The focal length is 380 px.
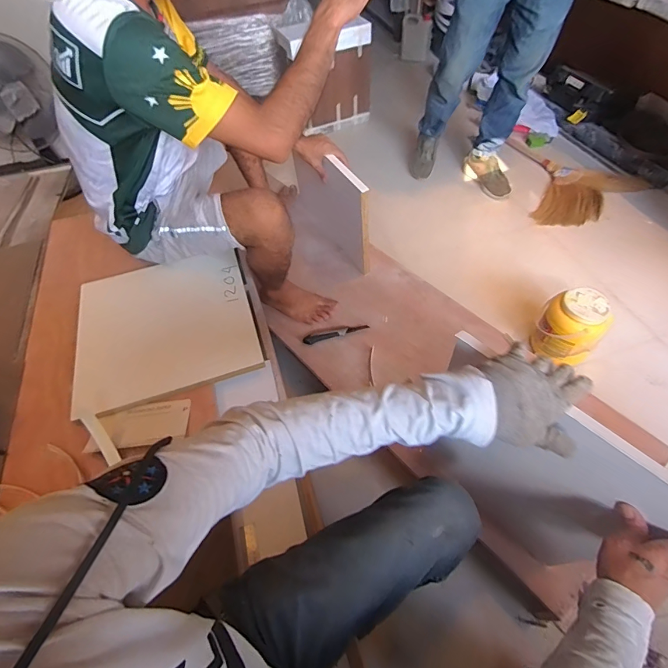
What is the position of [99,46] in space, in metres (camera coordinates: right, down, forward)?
(-0.373, -0.456, 0.607)

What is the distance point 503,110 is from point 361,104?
819mm

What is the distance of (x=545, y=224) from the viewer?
1534 millimetres

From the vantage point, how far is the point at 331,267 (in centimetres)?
131.8

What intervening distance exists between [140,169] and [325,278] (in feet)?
2.083

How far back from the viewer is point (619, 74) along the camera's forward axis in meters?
1.828

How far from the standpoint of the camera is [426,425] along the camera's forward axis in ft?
1.267

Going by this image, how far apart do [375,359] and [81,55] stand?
0.874 metres

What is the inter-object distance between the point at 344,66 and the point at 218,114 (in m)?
1.500

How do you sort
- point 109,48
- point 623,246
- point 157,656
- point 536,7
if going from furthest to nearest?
point 623,246
point 536,7
point 109,48
point 157,656

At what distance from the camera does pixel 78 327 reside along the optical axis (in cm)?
91.0

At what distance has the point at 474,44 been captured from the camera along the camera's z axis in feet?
4.035

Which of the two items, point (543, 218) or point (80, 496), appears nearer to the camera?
point (80, 496)

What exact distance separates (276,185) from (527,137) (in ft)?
4.158

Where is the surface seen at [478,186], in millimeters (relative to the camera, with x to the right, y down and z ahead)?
(656, -667, 1730)

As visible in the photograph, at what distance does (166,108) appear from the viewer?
0.670 m

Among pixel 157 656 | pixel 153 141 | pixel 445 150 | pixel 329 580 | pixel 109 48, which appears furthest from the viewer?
pixel 445 150

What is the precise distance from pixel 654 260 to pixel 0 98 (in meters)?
2.559

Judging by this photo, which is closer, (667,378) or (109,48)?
(109,48)

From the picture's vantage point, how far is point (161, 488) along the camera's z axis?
0.272 meters

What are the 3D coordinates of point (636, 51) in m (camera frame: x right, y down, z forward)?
(1.376, -1.286, 1.739)

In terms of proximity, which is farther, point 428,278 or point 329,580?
point 428,278

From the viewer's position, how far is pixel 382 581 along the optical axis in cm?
48.7
